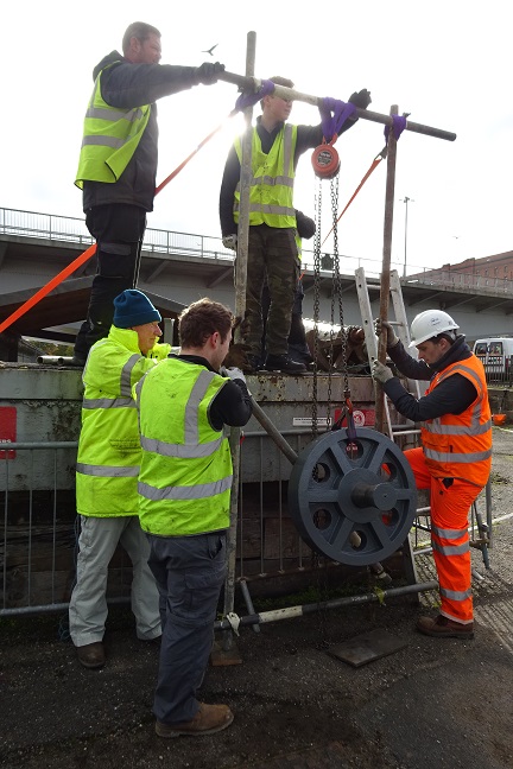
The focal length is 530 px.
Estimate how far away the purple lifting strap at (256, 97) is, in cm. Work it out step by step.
Opposite edges: (234, 107), (273, 84)
Real span ≈ 26.8 cm
Span in pixels = √((273 − 234)² + (107 − 84)²) = 45 px
Distance from the camera = focal length × real span / span in pixels = 530 × 26.8 / 45 = 315.6 cm
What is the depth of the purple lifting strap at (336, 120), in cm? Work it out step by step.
Opposite edges: (327, 97), (327, 143)
Real span ≈ 31.2 cm
Span in pixels = 143 − 97 = 46 px
Distance from the camera = focal length × real span / span in pixels = 530 × 31.2 / 46 = 359.5 cm
